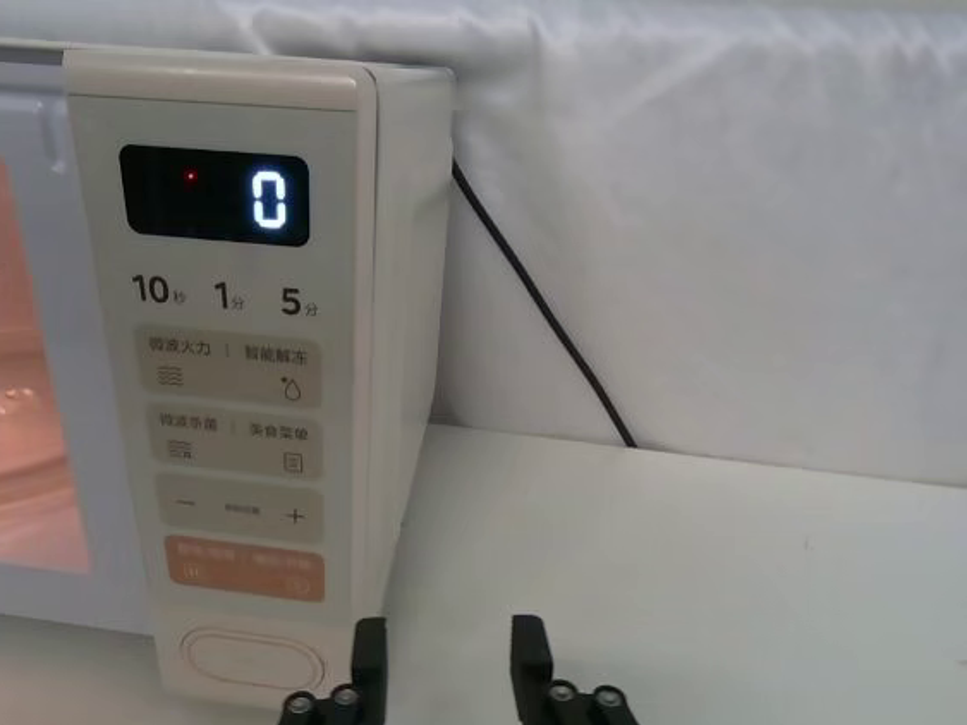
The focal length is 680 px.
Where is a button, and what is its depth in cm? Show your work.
Position in the image: (217, 505)
Endpoints: (158, 499), (322, 517)
Size in the image = √((322 - 158)² + (517 - 499)²) = 165 px
Actual size ≈ 5.8 cm
Depth = focal length × actual size / size in the image = 680 × 5.8 / 165 = 23.9 cm
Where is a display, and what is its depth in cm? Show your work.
Position in the image: (182, 193)
Endpoints: (125, 188), (308, 202)
Size in the image = √((308 - 125)² + (202 - 188)²) = 184 px
Actual size ≈ 5.2 cm
Depth = focal length × actual size / size in the image = 680 × 5.2 / 184 = 19.2 cm
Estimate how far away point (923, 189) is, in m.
0.408
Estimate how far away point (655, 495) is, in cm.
46.9
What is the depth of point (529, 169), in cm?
44.0
